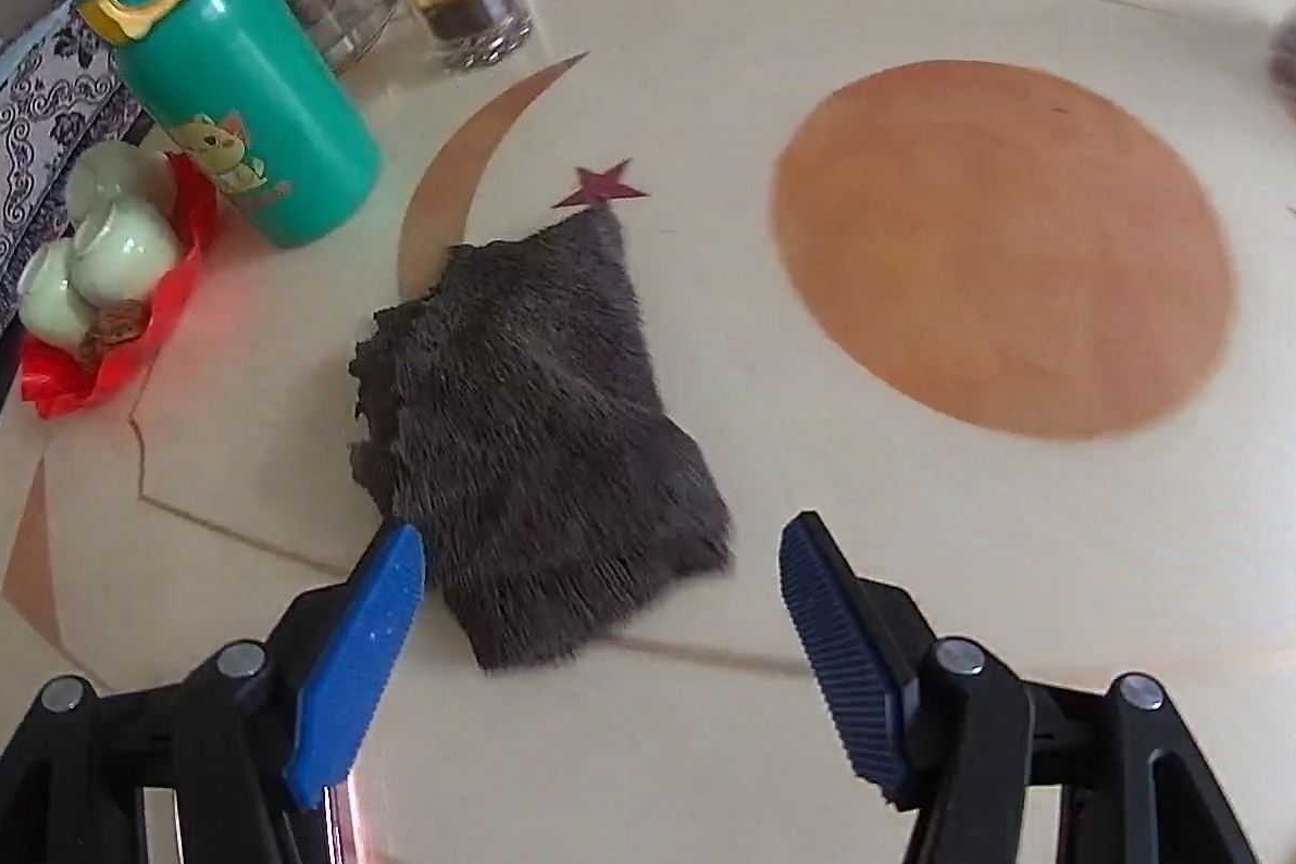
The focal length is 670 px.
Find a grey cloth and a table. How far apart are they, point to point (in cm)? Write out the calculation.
Grey cloth: pixel (537, 445), depth: about 19.6 cm
Table: pixel (824, 802), depth: about 15.4 cm
Offset in the image plane: about 13.1 cm
Depth offset = 19.6 - 15.4 = 4.2 cm
Straight-line distance = sqrt(offset in the image plane^2 + depth offset^2) = sqrt(13.1^2 + 4.2^2) = 13.8 cm
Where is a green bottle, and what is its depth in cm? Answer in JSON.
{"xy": [225, 87], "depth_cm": 23.2}
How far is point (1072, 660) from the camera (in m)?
0.150
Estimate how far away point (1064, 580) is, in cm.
16.2
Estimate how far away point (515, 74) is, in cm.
34.2
